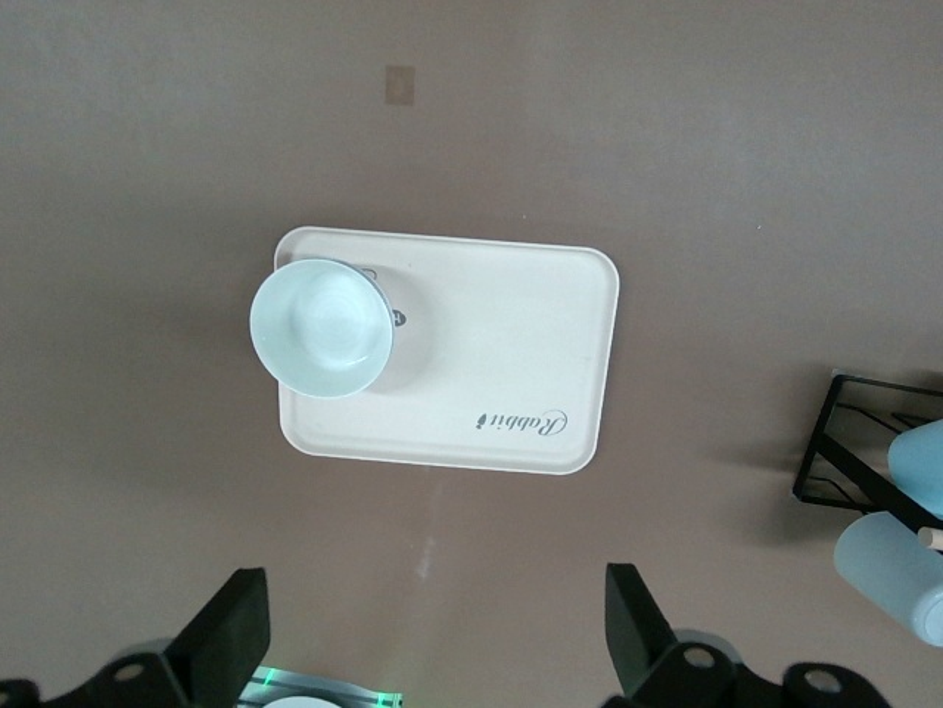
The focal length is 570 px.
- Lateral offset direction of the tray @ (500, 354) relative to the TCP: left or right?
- Right, no doubt.
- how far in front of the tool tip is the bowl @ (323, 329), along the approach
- Approximately 35.8 cm.
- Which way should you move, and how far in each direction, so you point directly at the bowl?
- Correction is 12.8 cm to the left and 5.9 cm up.
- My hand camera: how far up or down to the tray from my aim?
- Move 3.5 cm up.
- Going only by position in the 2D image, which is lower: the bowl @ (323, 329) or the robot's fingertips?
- In the 2D image, the robot's fingertips appear lower than the bowl @ (323, 329).
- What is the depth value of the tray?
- Looks like 53.4 cm.
